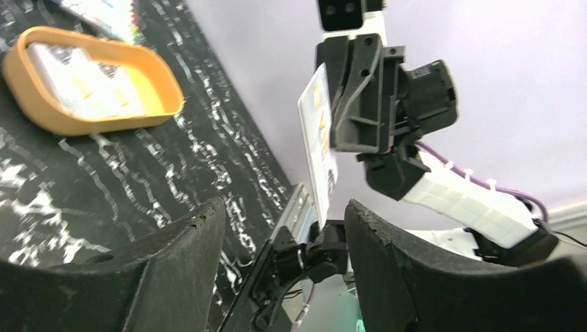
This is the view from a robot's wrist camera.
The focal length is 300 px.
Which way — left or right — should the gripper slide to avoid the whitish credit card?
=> left
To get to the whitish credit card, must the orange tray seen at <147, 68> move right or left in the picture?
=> right
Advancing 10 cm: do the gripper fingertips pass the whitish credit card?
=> yep
